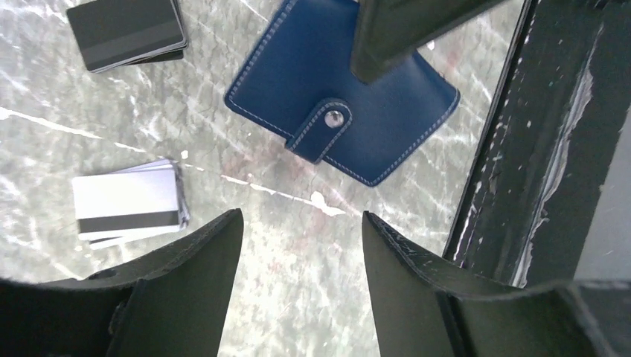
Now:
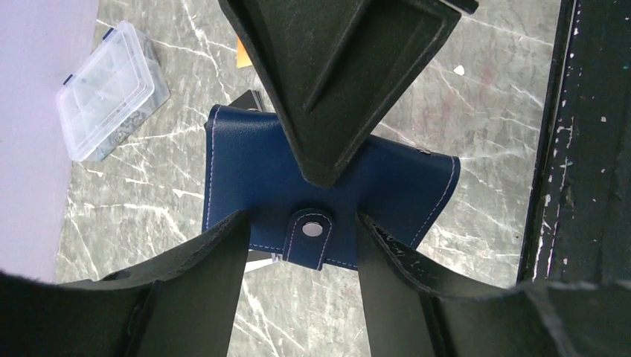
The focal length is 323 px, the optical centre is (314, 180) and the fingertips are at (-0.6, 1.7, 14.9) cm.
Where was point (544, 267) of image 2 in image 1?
[465, 245]
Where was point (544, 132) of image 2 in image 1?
[487, 125]
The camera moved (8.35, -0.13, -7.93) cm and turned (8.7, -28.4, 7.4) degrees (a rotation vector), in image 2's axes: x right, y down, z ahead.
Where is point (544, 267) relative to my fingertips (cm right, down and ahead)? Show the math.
Same point in image 1: (465, 245)
Lens distortion: small
Corrected for the turn = (465, 245) rotated by (-8.7, 28.4, -7.4) degrees = (789, 304)
Parallax in x = 789 - 544 = 245 px
Pixels from centre = 789 - 314 = 475 px
Depth = (focal length * move right - pixels from centre * move ahead) / parallax = (323 * 8.35 - 475 * (-7.93)) / 245 = (2697.05 - (-3766.75)) / 245 = 6463.8 / 245 = 26.4 cm
Right of the camera: about 19.1 cm
Down from the camera: about 7.2 cm
From the fingertips = (right, down, depth) - fingertips = (19.1, 7.2, 26.4) - (-0.6, 1.7, 14.9) = (19.7, 5.5, 11.5) cm
Between the fingers? no
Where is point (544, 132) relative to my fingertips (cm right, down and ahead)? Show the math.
Same point in image 1: (487, 125)
Lens distortion: small
Corrected for the turn = (487, 125) rotated by (-8.7, 28.4, -7.4) degrees = (778, 111)
Parallax in x = 778 - 544 = 234 px
Pixels from centre = 778 - 314 = 464 px
Depth = (focal length * move right - pixels from centre * move ahead) / parallax = (323 * 8.35 - 464 * (-7.93)) / 234 = (2697.05 - (-3679.52)) / 234 = 6376.57 / 234 = 27.3 cm
Right of the camera: about 19.7 cm
Down from the camera: about -4.1 cm
From the fingertips = (right, down, depth) - fingertips = (19.7, -4.1, 27.3) - (-0.6, 1.7, 14.9) = (20.3, -5.8, 12.4) cm
Between the fingers? no
